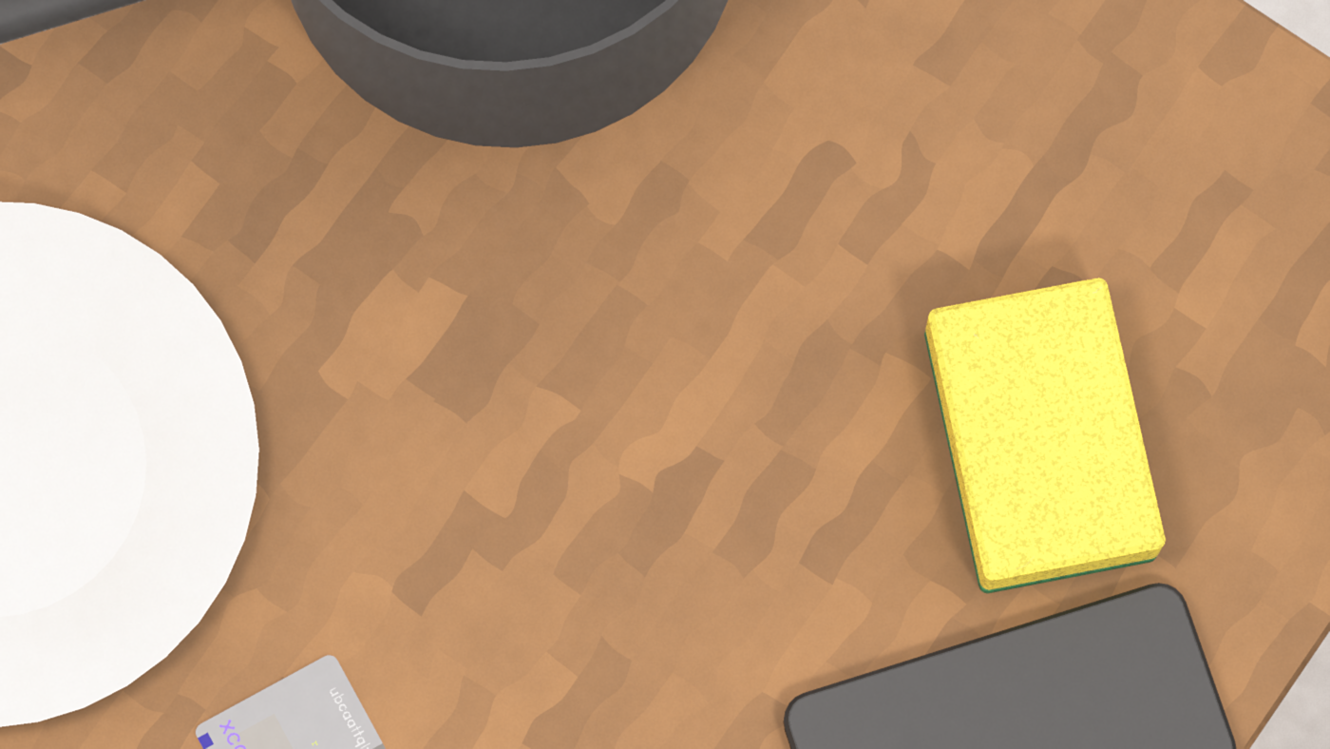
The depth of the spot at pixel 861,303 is 1.44 m.
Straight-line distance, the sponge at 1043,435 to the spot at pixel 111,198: 0.34 m.
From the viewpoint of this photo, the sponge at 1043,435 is 1.40 m away.
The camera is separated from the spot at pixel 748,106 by 1.46 m.
